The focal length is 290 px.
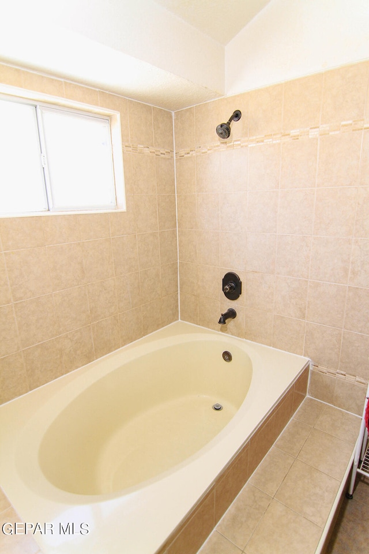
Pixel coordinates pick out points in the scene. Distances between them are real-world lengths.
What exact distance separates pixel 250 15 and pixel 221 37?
193 mm

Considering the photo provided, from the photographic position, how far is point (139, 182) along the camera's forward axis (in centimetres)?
213

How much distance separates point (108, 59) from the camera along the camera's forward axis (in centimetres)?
141

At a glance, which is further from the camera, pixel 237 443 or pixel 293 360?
pixel 293 360

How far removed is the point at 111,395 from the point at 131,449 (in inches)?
13.3

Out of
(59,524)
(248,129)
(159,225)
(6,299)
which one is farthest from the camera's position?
(159,225)

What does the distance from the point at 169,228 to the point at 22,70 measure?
133 cm

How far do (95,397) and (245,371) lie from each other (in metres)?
1.01

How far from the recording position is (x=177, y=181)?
2.39m

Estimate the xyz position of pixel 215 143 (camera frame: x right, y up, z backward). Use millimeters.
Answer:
(220, 952, -2102)

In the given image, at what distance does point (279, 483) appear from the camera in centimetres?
142

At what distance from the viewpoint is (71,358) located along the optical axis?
189 centimetres

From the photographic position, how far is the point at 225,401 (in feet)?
7.11

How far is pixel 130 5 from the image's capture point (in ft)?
4.40

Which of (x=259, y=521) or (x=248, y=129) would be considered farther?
(x=248, y=129)

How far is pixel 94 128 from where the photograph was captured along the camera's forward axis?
1.95m

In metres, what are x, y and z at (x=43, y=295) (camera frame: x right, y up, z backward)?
(-0.81, -0.10, -1.70)

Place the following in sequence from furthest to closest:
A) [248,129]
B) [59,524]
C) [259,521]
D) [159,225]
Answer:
1. [159,225]
2. [248,129]
3. [259,521]
4. [59,524]

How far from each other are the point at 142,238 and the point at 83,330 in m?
0.78

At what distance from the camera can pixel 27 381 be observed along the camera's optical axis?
1691mm

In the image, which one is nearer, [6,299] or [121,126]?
[6,299]

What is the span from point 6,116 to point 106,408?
176 centimetres

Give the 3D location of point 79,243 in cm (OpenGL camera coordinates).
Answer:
(-65, 21, -183)
